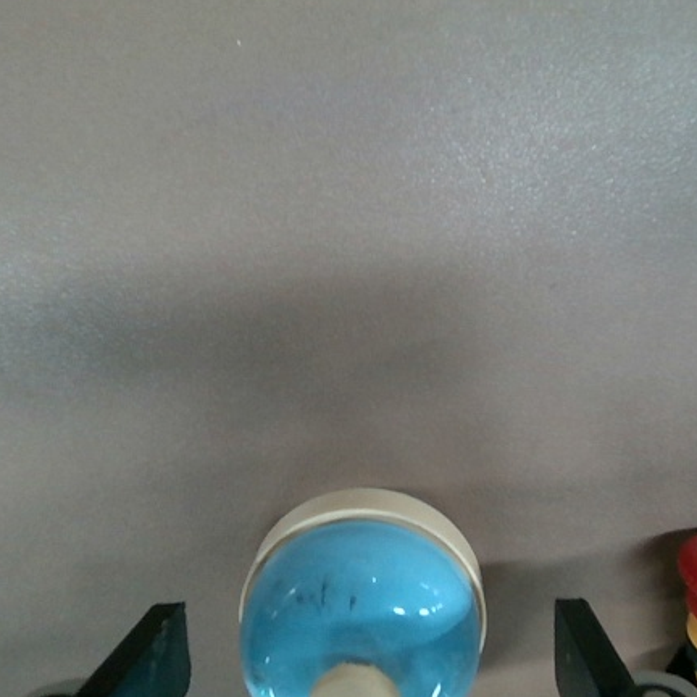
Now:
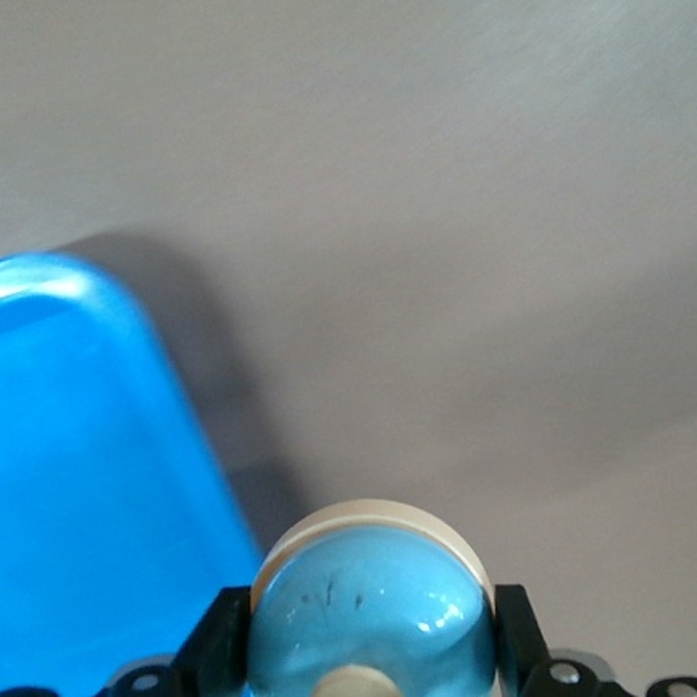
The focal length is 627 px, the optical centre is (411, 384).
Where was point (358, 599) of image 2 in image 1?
moved
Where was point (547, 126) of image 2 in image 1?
[90, 432]
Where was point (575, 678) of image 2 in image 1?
on the gripper
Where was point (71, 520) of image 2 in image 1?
out of view
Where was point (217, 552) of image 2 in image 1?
out of view
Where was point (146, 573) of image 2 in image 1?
out of view
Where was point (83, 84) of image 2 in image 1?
out of view
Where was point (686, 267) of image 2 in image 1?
hidden
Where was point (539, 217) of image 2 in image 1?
[78, 542]
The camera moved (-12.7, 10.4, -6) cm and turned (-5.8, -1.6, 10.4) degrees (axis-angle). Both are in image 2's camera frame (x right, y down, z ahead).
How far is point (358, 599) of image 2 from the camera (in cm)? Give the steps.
In image 1: it moved, so can't triangulate
Estimated depth ≈ 13.2 cm
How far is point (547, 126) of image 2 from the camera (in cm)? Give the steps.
In image 1: (90, 432)
Lens distortion: small
Corrected for the turn = (90, 432) rotated by (5.8, 1.6, -10.4) degrees = (122, 423)
Shift in x = 122 − 547 = -425 px
Pixels from centre = 122 − 411 = -289 px
Depth = (focal length × move right − pixels from centre × move ahead) / shift = (627 × (-12.7) − (-289) × (-6)) / (-425) = (-7962.9 − 1734) / (-425) = -9696.9 / (-425) = 22.8 cm
